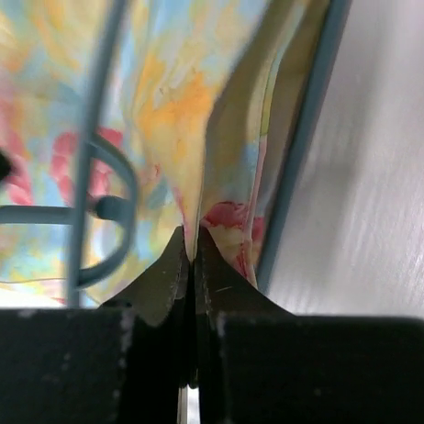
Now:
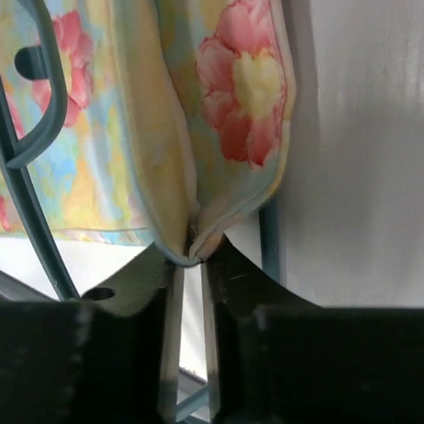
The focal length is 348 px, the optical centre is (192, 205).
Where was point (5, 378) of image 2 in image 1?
on the gripper
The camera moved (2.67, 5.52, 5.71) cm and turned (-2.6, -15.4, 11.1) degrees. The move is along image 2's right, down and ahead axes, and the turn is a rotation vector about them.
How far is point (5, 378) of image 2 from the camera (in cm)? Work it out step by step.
In image 1: it moves with the camera, so can't triangulate
Depth ≈ 3.3 cm
